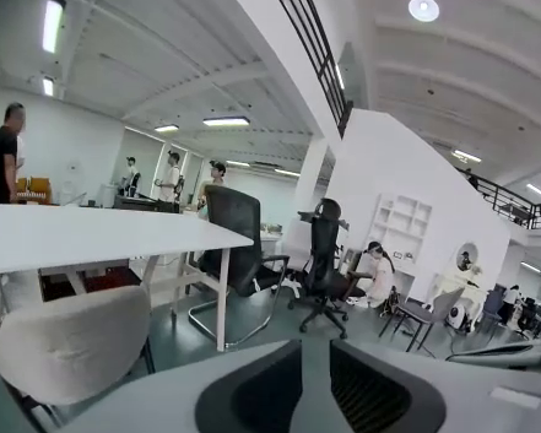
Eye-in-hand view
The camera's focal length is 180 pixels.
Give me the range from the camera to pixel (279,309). 1.71 metres
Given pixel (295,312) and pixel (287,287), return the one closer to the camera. Pixel (295,312)
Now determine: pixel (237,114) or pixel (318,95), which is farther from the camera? Pixel (237,114)
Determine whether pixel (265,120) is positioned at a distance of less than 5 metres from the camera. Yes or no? Yes
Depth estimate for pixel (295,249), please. 2.36 metres
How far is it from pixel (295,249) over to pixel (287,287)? 0.52 metres
